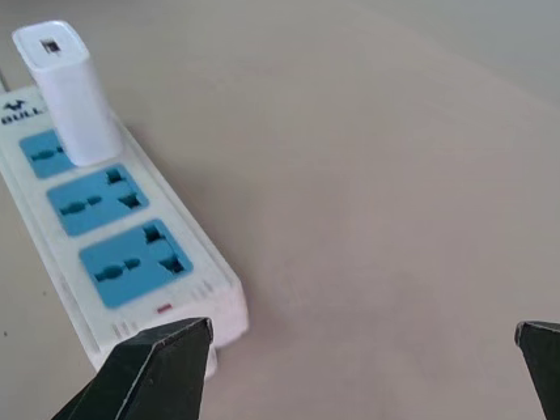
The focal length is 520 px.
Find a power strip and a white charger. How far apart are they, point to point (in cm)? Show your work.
Power strip: pixel (134, 266), depth ≈ 19.9 cm
White charger: pixel (55, 52), depth ≈ 20.1 cm
Difference in the image plane ≈ 8.9 cm
Depth difference = 20.1 − 19.9 = 0.2 cm
Straight-line distance = √(difference in the image plane² + depth difference²) = √(8.9² + 0.2²) = 8.9 cm
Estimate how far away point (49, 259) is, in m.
0.198
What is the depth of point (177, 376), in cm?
8.3
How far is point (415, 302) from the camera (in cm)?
22.8
